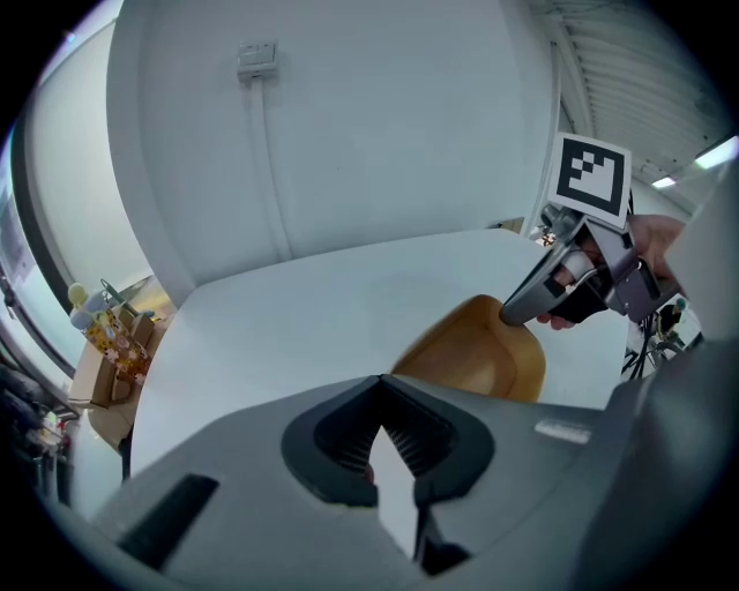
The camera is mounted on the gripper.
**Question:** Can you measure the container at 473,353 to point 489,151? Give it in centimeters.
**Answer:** 90.3

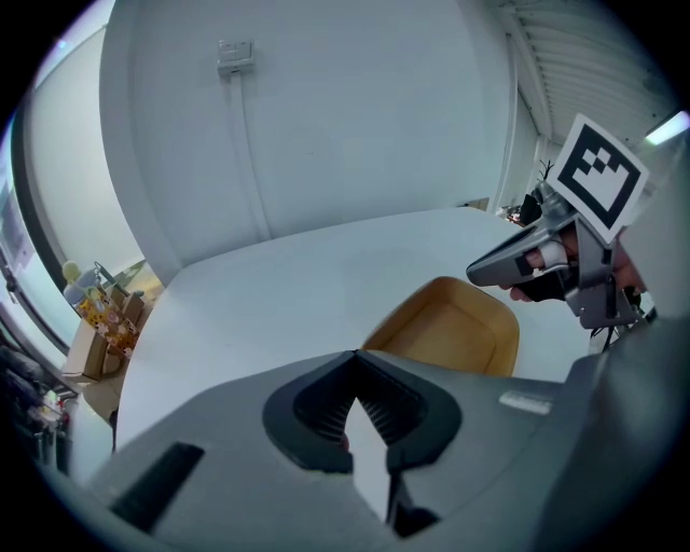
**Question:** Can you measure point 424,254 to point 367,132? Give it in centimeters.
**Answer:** 42.5

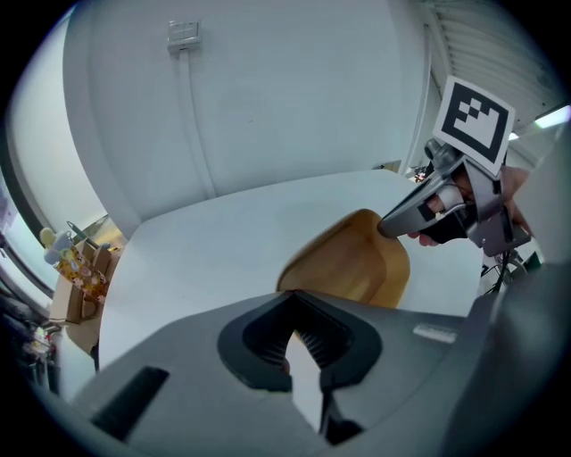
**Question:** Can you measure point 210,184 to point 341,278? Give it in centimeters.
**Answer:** 46.3

